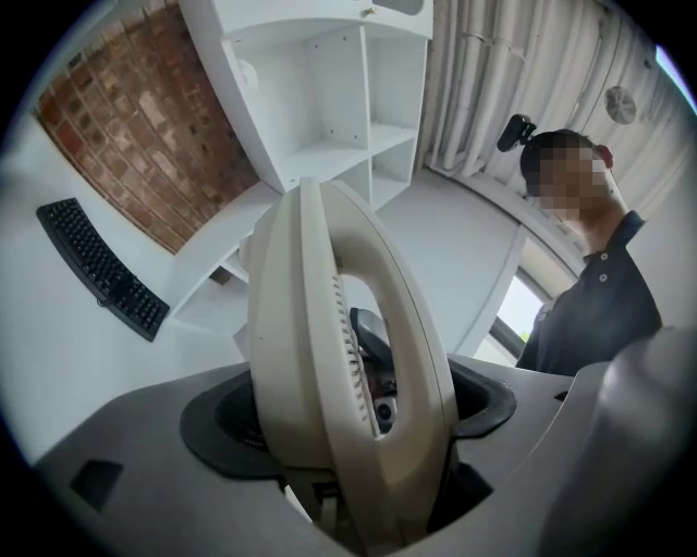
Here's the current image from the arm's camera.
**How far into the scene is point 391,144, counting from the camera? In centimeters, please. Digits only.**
53

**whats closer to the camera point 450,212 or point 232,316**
point 232,316

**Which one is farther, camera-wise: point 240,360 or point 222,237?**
point 240,360

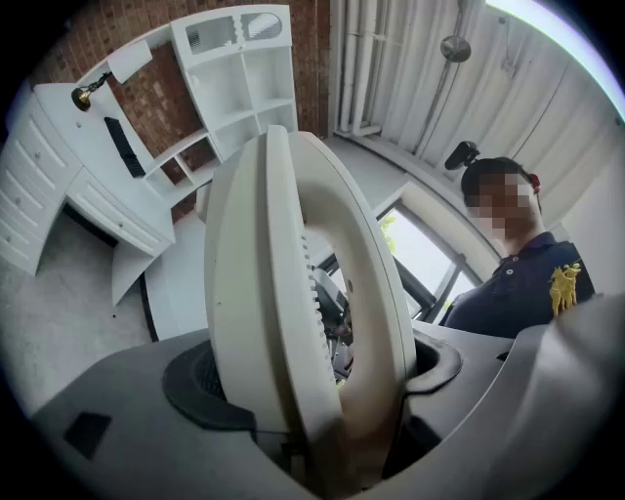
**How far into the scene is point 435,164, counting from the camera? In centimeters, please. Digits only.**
119

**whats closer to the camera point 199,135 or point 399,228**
point 199,135

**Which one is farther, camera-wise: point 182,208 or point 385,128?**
point 385,128

